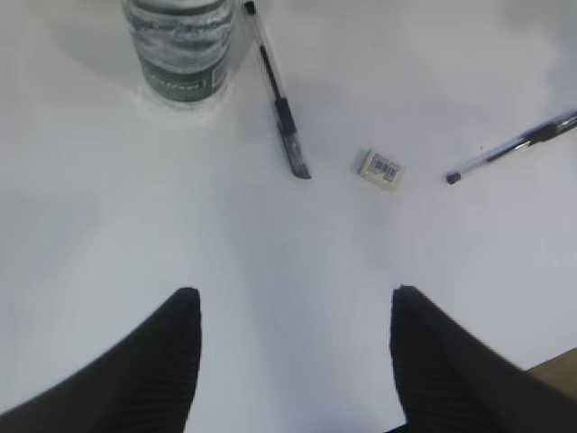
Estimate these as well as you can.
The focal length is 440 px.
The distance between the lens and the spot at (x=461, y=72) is 386 millimeters.
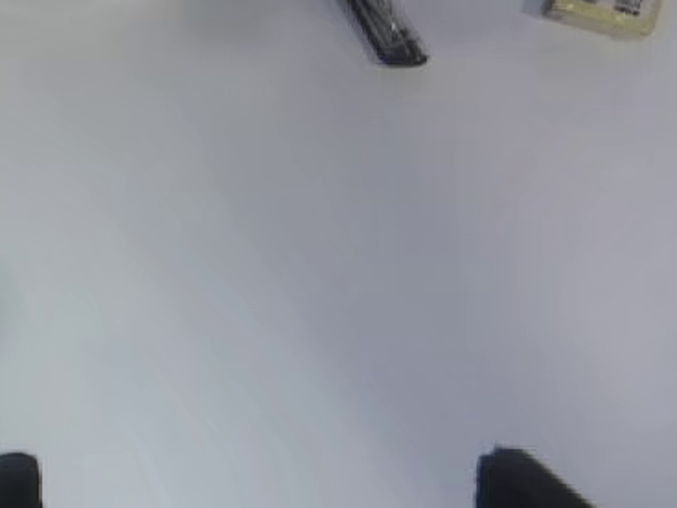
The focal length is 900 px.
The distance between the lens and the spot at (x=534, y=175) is 299 millimeters.
